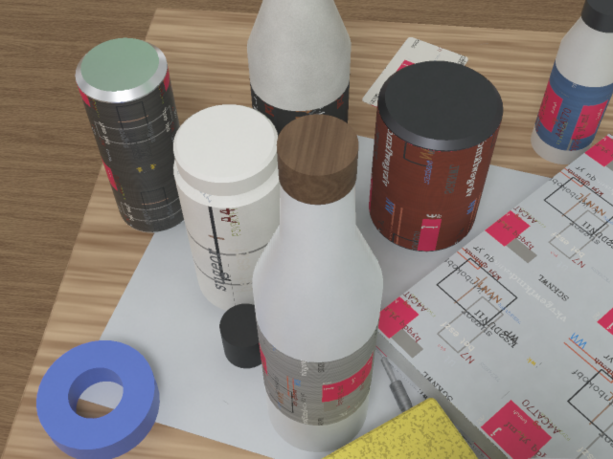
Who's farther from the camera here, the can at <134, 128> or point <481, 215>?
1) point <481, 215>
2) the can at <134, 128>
1)
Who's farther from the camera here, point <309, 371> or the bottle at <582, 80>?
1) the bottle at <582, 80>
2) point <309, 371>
1)
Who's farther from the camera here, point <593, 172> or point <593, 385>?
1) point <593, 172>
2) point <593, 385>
1)
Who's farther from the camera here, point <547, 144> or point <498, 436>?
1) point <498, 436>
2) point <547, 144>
2)
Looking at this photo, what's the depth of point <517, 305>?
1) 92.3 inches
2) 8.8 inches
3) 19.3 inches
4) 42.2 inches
3)
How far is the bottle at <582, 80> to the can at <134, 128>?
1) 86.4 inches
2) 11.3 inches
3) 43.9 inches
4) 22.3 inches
2)
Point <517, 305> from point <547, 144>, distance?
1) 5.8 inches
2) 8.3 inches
1)
